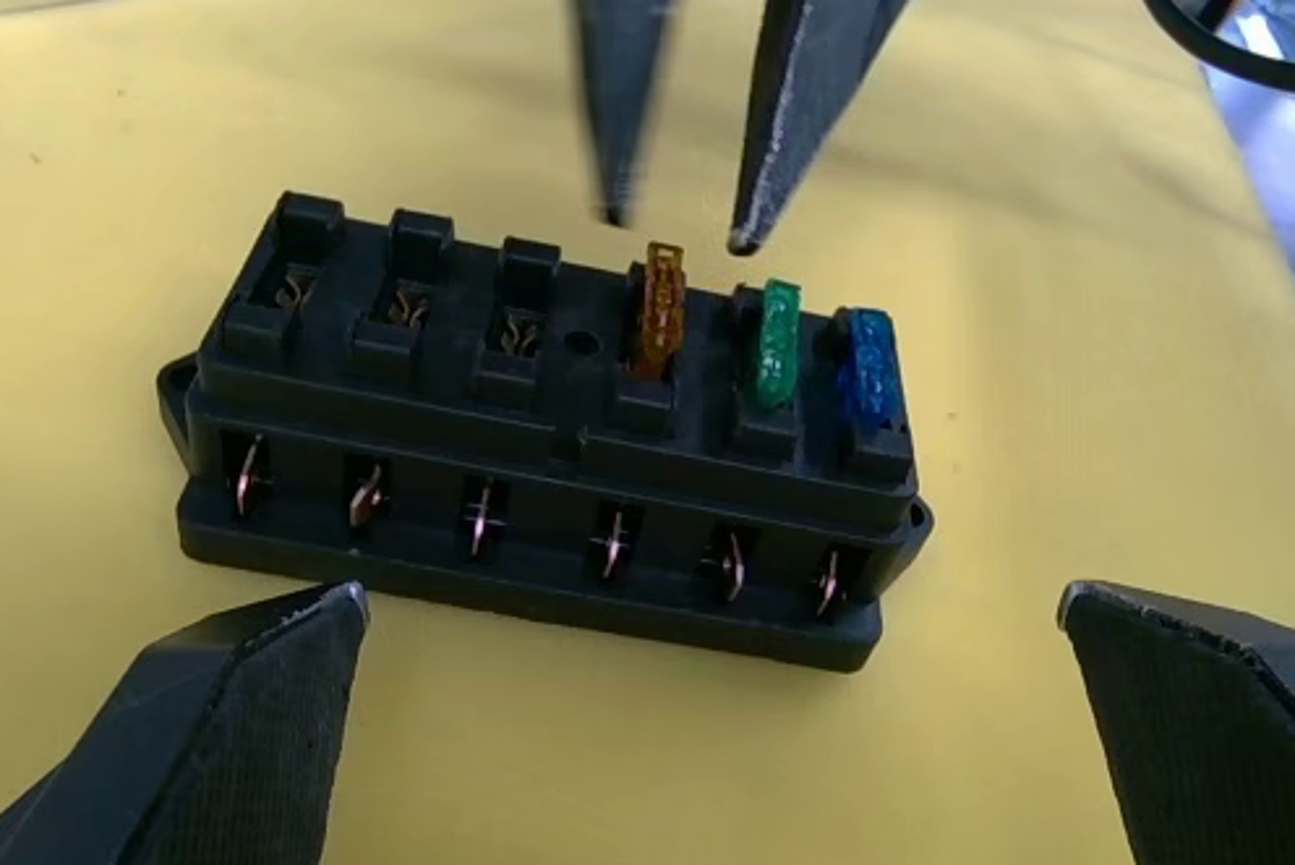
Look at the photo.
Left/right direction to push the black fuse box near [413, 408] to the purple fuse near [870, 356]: right.
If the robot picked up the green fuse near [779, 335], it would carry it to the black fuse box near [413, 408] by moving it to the left in the frame.
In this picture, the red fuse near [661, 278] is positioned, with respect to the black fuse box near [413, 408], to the right.
